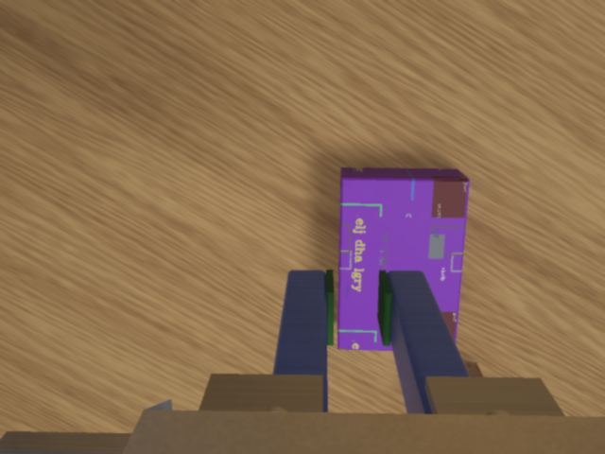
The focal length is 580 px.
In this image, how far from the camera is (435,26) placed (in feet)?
0.860

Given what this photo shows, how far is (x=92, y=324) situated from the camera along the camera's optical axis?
1.026 feet

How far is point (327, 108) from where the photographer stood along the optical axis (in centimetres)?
27.5

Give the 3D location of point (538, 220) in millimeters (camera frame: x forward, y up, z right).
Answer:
(284, 3, 115)

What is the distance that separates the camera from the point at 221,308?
1.004 feet

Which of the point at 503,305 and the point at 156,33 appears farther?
the point at 503,305

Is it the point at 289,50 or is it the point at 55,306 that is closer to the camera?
the point at 289,50

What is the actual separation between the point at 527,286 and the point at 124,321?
0.694 feet

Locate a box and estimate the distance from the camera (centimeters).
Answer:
(397, 238), 26.1 centimeters

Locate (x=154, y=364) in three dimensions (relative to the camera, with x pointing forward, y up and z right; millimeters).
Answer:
(317, -75, -81)

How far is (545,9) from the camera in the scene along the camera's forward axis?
25.8cm

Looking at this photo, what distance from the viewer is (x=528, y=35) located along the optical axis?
0.856 feet

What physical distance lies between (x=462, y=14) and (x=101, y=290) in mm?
225

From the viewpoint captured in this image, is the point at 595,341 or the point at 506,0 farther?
the point at 595,341

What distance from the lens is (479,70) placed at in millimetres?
266

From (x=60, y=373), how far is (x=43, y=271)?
6.0 centimetres

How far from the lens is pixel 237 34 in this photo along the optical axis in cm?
26.8

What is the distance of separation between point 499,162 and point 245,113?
124 millimetres
